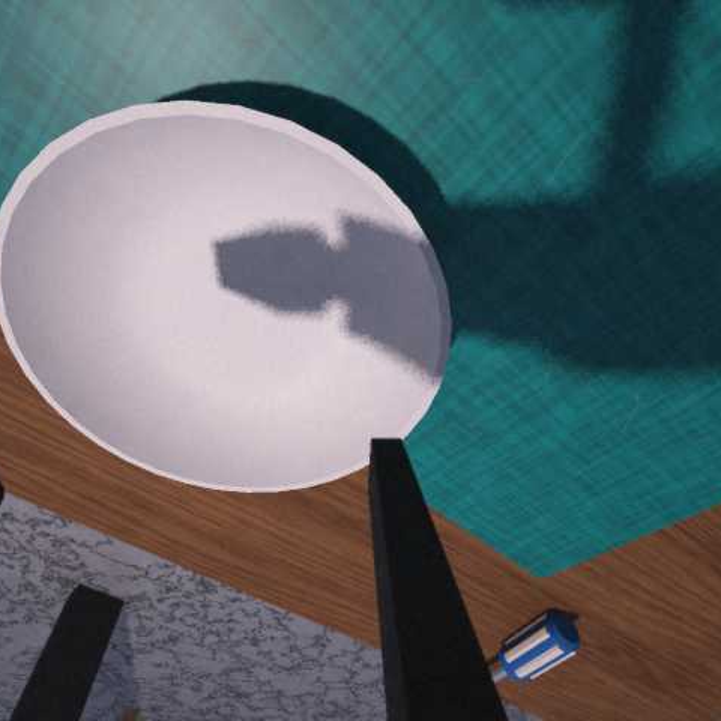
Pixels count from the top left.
1. Is the screwdriver left or right of the gripper, and by how much?
Right by 157 millimeters
2. Side offset from my fingertips to the spot at pixel [615, 428]?
Right by 153 millimeters
3. How should I move, left or right, to get my gripper in line with the spot at pixel [322, 473]?
Right
4. How far should I advance the hand so its fingertips are level with the spot at pixel [209, 247]?
Approx. 91 millimeters
5. How far is the bowl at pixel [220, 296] from the end effector fingertips?
Approx. 93 millimeters
